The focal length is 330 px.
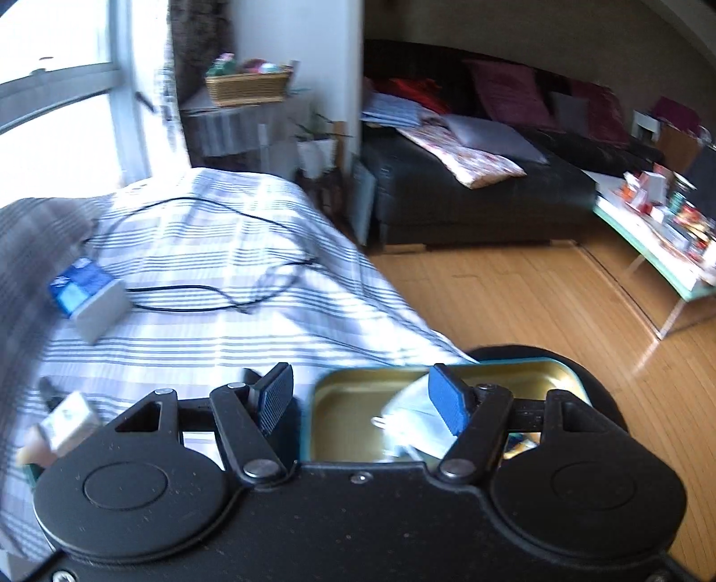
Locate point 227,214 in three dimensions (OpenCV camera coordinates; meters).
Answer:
(-0.260, -0.152, 0.608)

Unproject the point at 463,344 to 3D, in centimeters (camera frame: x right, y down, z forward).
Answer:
(28.3, 14.4, 88.4)

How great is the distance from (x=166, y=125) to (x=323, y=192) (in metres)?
0.624

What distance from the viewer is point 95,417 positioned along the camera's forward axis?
0.252 meters

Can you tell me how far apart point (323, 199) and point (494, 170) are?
635 mm

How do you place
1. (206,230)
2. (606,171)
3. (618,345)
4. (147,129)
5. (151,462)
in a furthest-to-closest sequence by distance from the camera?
(606,171) > (147,129) > (618,345) > (206,230) > (151,462)

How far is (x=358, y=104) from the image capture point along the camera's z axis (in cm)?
112.7

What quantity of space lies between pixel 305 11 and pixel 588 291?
58.15 inches

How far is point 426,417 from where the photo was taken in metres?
0.280

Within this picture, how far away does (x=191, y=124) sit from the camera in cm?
79.7

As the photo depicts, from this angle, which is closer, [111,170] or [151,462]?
[151,462]

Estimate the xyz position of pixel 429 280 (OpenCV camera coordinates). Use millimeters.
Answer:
(228, -41, 1097)

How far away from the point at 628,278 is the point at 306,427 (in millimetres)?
1507

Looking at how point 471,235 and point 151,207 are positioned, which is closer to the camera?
point 151,207

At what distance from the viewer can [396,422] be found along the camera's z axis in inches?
10.94

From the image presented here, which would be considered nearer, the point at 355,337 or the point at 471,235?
the point at 355,337

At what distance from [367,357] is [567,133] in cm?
244.2

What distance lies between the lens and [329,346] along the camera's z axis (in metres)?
0.379

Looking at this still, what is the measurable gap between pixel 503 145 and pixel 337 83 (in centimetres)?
66.5

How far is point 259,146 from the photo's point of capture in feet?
2.998

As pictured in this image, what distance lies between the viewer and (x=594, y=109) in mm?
1937

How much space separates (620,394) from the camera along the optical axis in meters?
0.718

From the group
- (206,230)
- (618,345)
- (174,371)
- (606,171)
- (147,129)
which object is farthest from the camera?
(606,171)
